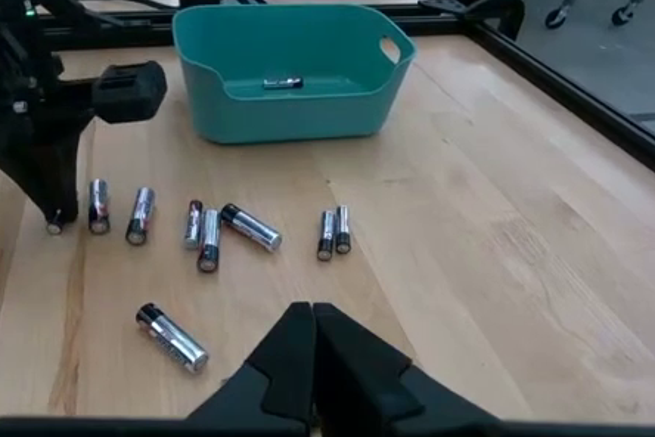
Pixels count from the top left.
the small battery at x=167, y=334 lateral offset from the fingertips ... Left 6.7 centimeters
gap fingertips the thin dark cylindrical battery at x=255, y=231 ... 22.5 centimeters
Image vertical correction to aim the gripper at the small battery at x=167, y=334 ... Down
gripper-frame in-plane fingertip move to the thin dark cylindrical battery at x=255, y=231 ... Left 2.0 centimeters, down 5.8 centimeters
